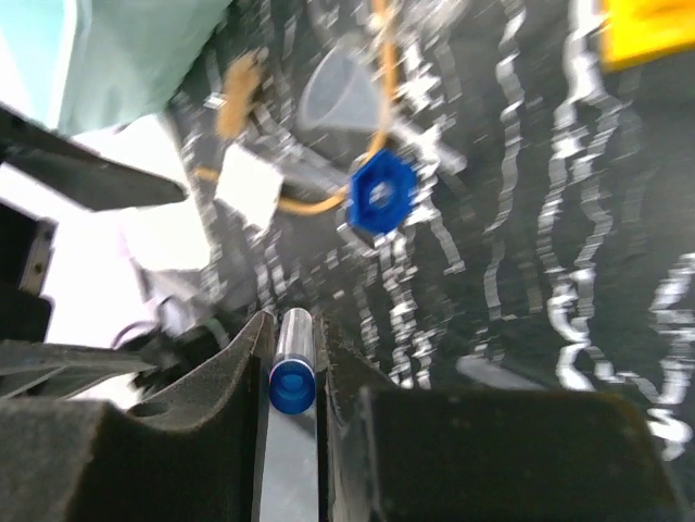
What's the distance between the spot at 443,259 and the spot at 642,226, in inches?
5 in

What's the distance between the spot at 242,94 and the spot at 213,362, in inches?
14 in

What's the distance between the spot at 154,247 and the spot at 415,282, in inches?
21 in

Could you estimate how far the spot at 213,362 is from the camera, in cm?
10 cm

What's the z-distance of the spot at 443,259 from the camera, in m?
0.33 m

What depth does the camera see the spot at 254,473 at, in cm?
9 cm

